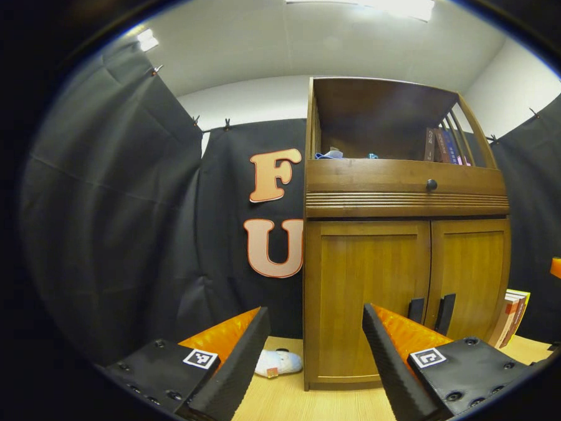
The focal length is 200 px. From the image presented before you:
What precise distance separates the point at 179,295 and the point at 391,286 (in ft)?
2.959

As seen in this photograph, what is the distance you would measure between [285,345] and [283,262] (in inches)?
19.27

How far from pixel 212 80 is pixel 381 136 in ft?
8.968

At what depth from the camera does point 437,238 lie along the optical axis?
0.335 m

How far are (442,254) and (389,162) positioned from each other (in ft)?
0.899

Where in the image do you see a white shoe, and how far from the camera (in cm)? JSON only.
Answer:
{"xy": [278, 362], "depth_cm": 48.9}

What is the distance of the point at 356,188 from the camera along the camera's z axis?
405mm

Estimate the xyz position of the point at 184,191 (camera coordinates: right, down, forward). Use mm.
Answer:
(-518, -115, 974)

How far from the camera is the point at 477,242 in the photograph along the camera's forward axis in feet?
0.981

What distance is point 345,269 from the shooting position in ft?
1.262

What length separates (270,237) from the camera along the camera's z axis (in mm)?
962

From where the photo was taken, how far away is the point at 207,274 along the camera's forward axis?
949mm

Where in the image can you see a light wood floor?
[313,408]

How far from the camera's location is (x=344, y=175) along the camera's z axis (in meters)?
0.422

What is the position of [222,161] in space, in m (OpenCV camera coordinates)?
(-0.356, -0.336, 1.143)

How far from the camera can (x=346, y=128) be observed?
33.47 inches

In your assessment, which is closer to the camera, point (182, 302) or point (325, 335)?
point (325, 335)

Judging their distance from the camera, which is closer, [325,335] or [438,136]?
[325,335]

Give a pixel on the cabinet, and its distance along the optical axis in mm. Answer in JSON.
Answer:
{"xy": [406, 239], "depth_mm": 360}

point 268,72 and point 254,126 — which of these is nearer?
point 254,126
